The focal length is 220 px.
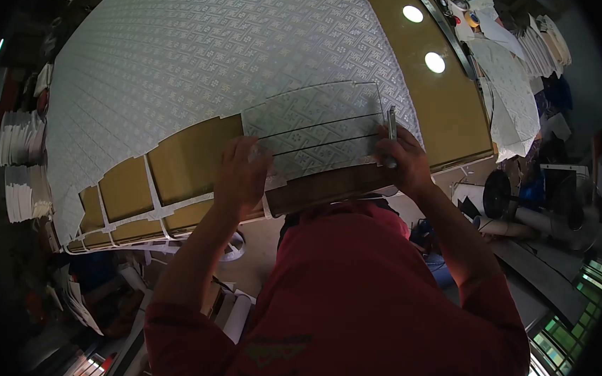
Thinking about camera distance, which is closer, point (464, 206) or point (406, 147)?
point (406, 147)

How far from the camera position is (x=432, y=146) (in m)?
0.413

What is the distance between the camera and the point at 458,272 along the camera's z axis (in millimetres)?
303

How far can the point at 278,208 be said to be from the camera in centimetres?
44.1

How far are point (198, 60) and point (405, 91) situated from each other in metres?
0.465

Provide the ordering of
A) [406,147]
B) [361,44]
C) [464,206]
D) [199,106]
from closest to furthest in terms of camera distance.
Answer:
[406,147] → [361,44] → [199,106] → [464,206]

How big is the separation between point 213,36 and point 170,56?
129mm

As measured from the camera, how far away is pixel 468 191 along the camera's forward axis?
1236 mm

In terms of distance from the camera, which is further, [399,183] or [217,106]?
[217,106]

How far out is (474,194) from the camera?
1224mm

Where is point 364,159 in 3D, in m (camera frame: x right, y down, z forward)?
(0.122, -0.055, 0.399)

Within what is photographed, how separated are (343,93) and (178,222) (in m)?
0.469

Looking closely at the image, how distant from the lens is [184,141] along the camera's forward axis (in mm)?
428

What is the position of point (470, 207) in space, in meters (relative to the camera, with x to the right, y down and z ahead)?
(1.276, 0.150, 1.252)

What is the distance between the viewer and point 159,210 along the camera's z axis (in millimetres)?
449

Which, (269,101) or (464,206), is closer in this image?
(269,101)

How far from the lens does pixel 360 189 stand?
42.6cm

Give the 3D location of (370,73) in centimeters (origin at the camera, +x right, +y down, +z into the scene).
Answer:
(14.2, -23.2, 38.0)

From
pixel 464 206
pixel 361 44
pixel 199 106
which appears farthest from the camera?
pixel 464 206

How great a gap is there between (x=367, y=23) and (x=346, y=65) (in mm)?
130

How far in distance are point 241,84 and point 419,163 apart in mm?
378

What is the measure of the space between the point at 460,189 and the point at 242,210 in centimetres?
152.0

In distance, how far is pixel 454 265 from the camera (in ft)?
1.022
